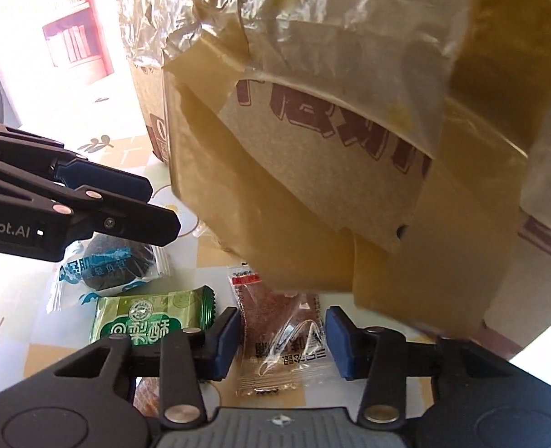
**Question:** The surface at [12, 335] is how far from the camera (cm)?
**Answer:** Maybe 16.4 cm.

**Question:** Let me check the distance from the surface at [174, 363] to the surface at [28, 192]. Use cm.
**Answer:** Looks like 7.9 cm.

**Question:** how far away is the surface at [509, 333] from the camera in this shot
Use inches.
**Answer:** It's roughly 4.3 in from the lens.

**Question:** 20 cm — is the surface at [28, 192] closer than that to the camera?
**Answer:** yes

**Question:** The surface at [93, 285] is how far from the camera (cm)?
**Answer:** 17.1 cm from the camera.

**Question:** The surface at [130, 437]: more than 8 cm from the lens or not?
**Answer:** no

